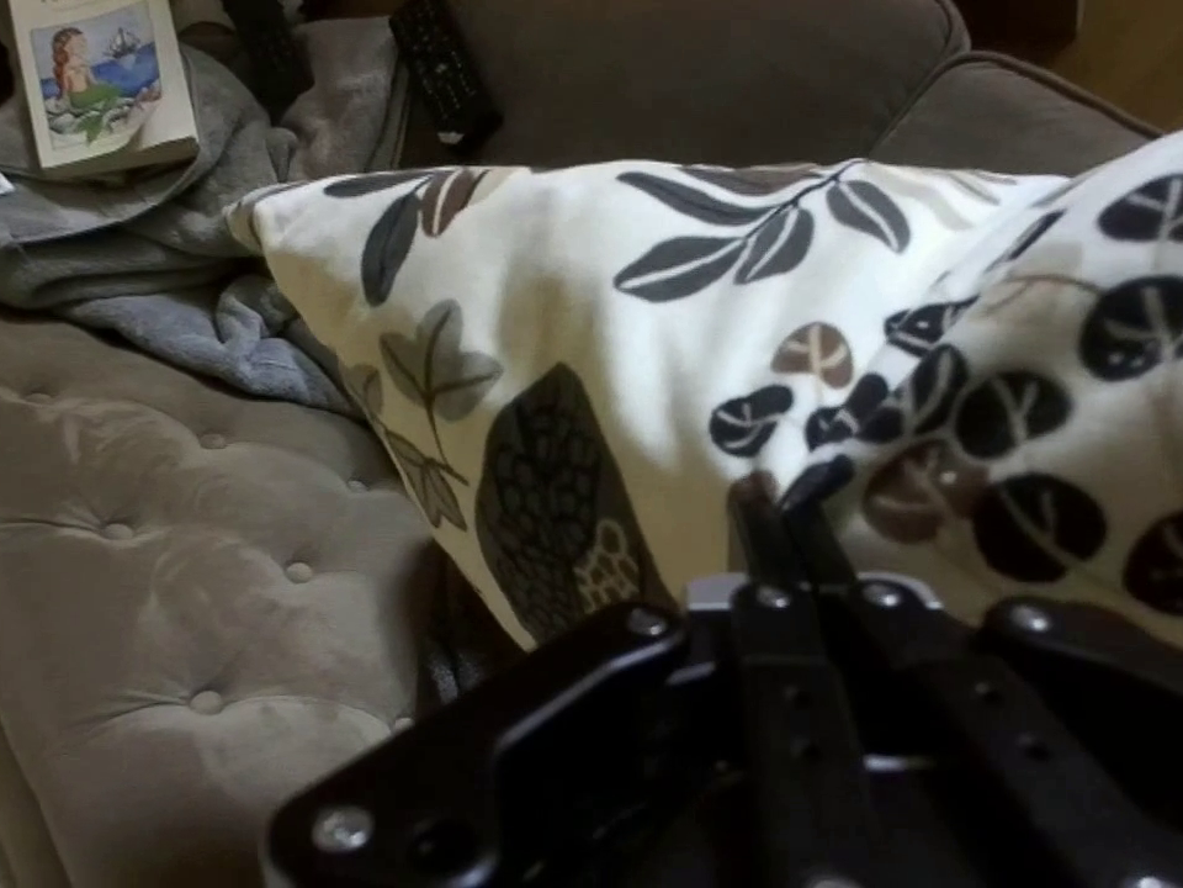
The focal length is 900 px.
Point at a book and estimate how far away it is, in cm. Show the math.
Pixel: (97, 86)
Edges: (21, 92), (183, 69)
Size in pixels = sqrt((183 - 21)^2 + (92 - 69)^2) = 164 px
Real size ≈ 13.8 cm
Depth = focal length * real size / size in pixels = 900 * 13.8 / 164 = 75.7 cm
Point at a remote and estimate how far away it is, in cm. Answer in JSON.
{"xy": [444, 73], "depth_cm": 78.7}
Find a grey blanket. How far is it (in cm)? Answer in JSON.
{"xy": [181, 295], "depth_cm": 85.9}
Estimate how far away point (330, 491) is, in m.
0.792
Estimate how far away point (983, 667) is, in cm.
10.3
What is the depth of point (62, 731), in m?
0.554
